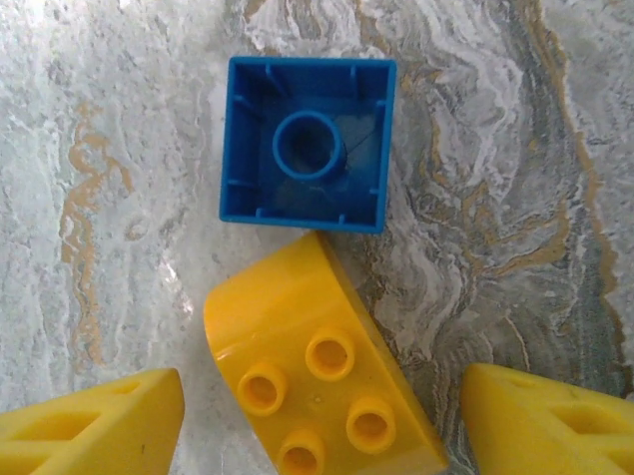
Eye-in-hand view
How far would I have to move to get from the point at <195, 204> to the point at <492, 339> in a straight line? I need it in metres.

0.081 m

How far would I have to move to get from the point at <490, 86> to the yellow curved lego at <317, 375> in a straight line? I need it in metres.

0.075 m

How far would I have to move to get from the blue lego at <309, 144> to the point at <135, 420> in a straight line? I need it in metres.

0.065 m

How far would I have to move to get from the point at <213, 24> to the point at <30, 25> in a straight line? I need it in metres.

0.052 m

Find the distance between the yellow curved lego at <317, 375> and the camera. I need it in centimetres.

7.5 cm

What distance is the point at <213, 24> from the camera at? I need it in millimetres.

98 mm

